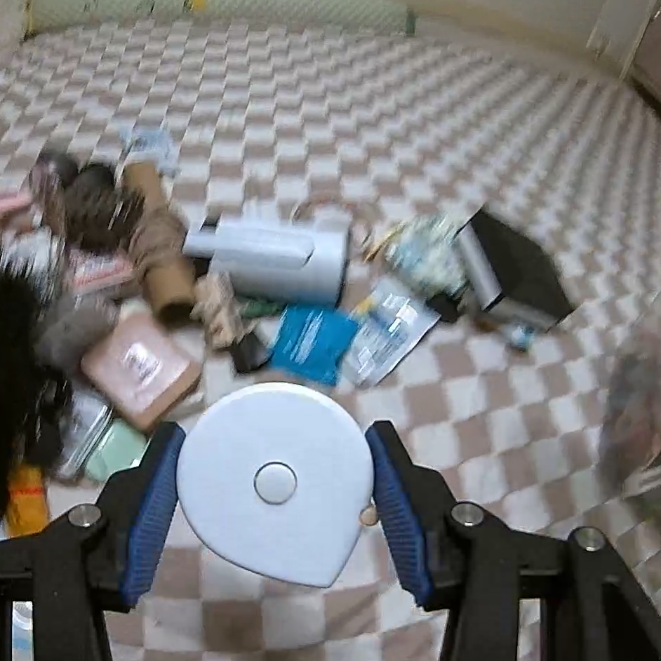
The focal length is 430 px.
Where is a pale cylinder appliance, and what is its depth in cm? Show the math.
Location: (268, 259)
Endpoints: (184, 249), (345, 268)
Span in pixels = sqrt((345 - 184)^2 + (268 - 249)^2) = 162 px
Actual span: about 13.3 cm
Depth = focal length * actual span / span in pixels = 430 * 13.3 / 162 = 35.3 cm
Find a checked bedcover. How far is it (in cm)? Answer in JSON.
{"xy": [416, 122], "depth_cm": 58.6}
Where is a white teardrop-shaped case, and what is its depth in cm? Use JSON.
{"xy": [276, 483], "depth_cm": 9.8}
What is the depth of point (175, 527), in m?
0.27
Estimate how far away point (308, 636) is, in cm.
22.8
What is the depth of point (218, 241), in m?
0.35
